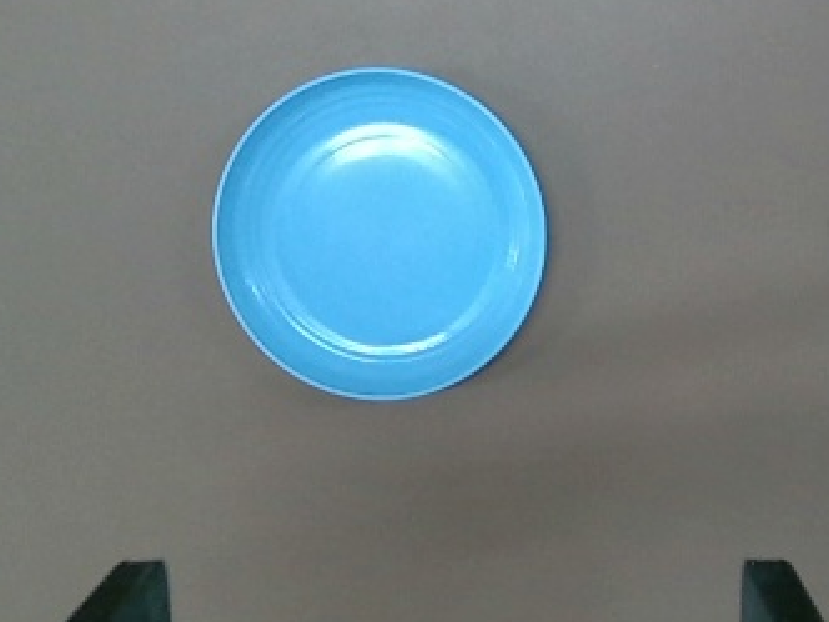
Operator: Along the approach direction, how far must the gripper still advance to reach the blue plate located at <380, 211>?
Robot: I'd say 0.430 meters.
